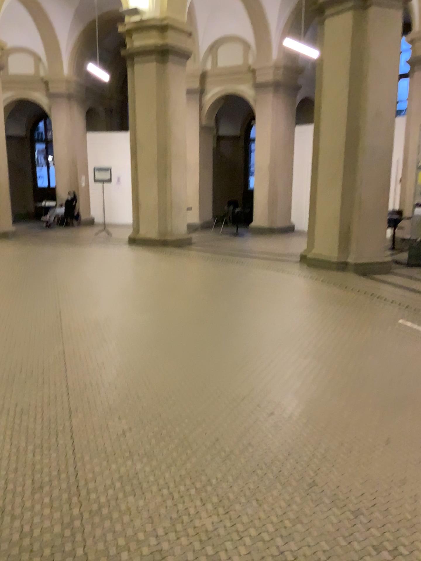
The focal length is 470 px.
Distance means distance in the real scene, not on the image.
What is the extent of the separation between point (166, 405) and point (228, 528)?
43.9 inches

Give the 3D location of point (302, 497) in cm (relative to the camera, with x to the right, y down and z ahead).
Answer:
(41, 99, 208)

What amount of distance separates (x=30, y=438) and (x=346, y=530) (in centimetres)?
167

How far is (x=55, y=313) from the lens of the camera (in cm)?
484

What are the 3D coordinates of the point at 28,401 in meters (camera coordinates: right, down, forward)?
(-1.16, 0.81, 2.99)

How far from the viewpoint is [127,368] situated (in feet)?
11.5

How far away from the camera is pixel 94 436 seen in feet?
8.42

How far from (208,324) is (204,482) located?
2.45 m

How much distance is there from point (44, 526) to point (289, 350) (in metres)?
2.45

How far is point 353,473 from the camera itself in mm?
2256

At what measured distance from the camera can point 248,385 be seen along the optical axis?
10.6 feet

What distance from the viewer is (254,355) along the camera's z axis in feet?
12.5

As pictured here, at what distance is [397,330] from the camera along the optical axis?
4.43 m

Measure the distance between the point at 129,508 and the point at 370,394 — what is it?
181 cm

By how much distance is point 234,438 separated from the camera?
2.56 m

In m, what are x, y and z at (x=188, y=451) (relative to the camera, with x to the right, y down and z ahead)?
(-0.11, 0.92, 2.42)

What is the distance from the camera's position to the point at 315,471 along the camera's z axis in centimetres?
227
